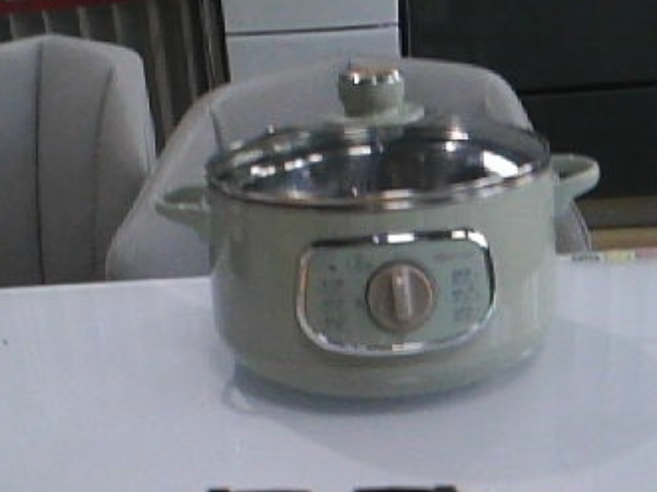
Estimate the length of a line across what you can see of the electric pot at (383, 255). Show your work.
Real size ~ 18.8 cm
Opposite edges: (373, 128), (395, 396)
Size in pixels = sqrt((395 - 373)**2 + (396 - 128)**2) = 269 px
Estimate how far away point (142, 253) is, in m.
0.993
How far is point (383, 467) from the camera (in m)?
0.582
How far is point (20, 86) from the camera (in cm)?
161.7
